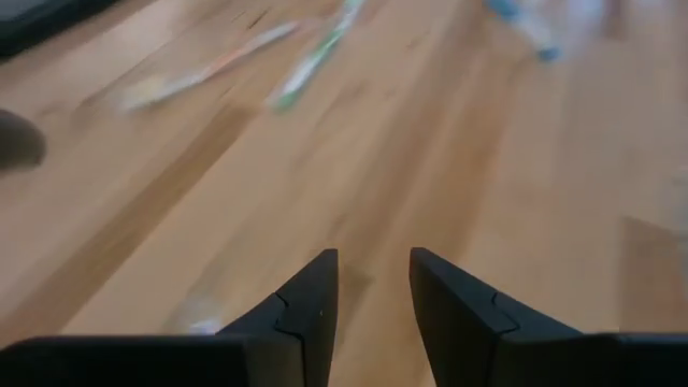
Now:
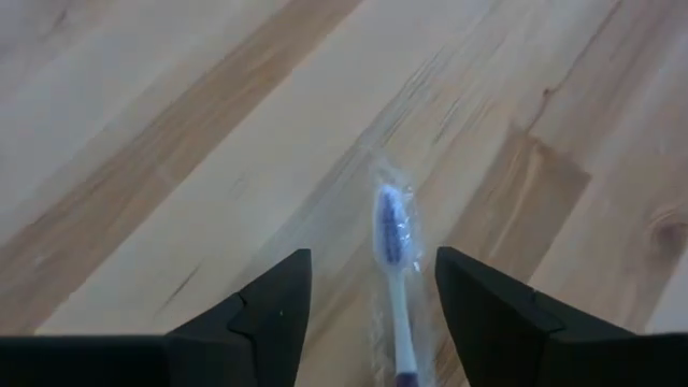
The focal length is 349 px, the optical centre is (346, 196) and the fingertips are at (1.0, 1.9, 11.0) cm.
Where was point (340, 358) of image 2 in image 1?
out of view
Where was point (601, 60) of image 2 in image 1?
[374, 191]
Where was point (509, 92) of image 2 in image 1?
[310, 224]
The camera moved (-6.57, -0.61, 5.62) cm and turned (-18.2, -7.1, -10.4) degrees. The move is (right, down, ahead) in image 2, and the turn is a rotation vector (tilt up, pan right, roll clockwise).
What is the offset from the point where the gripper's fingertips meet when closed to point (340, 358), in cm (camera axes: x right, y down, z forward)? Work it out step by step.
In image 1: out of view, so can't triangulate
Estimated depth ≈ 12.3 cm
Right of the camera = (x − centre x) × depth / focal length = (340 − 346) × 12.3 / 349 = -0.2 cm
Down from the camera = (y − centre y) × depth / focal length = (358 − 196) × 12.3 / 349 = 5.7 cm
Offset = (right, down, depth) − fingertips = (-0.2, 5.7, 12.3) − (1.0, 1.9, 11.0) = (-1.2, 3.8, 1.3) cm
If I closed now, would that point be between the fingertips? no
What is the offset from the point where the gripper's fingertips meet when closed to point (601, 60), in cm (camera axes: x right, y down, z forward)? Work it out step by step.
In image 1: (374, 191)
Lens distortion: small
With the camera's turn undone = (374, 191) rotated by (18.2, 7.1, 10.4) degrees = (432, 85)
Shift in x = 432 − 601 = -169 px
Pixels from centre = 432 − 346 = 86 px
Depth = (focal length × move right − pixels from centre × move ahead) / shift = (349 × (-6.57) − 86 × 5.62) / (-169) = (-2292.93 − 483.32) / (-169) = -2776.25 / (-169) = 16.4 cm
Right of the camera ≈ 12.2 cm
Down from the camera ≈ -6.5 cm
Offset = (right, down, depth) − fingertips = (12.2, -6.5, 16.4) − (1.0, 1.9, 11.0) = (11.2, -8.4, 5.4) cm
If I closed now, would that point be between the fingertips? no
